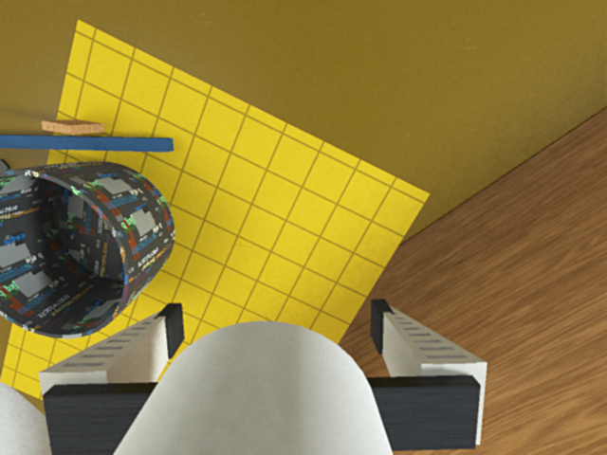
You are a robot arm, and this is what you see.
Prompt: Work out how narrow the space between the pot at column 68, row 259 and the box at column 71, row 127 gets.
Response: 3 centimeters

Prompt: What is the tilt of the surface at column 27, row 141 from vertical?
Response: 90 deg

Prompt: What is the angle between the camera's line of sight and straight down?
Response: 19 deg

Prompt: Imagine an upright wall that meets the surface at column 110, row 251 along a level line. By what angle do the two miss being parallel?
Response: 90 deg

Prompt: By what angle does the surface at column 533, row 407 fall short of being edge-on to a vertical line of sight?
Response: 0 deg

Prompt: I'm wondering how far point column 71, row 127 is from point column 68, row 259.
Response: 19 centimeters

